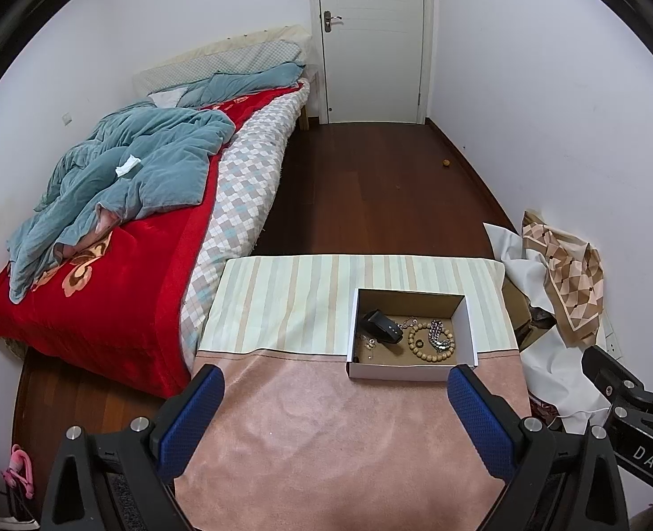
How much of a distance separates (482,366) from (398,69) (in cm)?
228.0

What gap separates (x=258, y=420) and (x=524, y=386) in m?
0.442

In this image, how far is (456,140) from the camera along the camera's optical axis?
1.653m

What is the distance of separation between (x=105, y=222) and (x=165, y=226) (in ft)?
0.811

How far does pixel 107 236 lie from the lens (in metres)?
0.606

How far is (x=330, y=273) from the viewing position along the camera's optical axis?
520 millimetres

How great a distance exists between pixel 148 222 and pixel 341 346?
0.588 m

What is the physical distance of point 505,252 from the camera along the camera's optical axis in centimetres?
83.5

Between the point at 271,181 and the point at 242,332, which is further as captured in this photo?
the point at 271,181

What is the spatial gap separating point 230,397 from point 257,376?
0.056 meters

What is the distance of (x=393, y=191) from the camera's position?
1.447 metres

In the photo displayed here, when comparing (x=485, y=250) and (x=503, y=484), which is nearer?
(x=503, y=484)

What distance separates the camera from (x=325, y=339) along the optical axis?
0.436m

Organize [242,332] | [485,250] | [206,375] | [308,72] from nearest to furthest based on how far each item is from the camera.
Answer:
[206,375]
[242,332]
[485,250]
[308,72]

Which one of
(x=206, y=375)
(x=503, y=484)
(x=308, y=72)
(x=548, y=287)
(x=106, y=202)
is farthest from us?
(x=308, y=72)

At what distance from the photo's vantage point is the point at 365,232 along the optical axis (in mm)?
1244

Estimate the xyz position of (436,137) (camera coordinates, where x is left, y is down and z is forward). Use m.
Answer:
(-0.899, -1.078, 1.960)

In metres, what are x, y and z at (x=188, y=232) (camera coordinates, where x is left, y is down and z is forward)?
(0.312, -0.078, 0.559)

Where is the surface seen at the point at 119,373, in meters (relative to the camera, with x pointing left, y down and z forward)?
(0.543, 0.264, 0.515)

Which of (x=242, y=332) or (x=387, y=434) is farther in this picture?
(x=242, y=332)

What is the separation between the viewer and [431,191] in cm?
144.3

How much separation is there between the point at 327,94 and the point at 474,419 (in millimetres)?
2415

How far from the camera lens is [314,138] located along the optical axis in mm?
1973
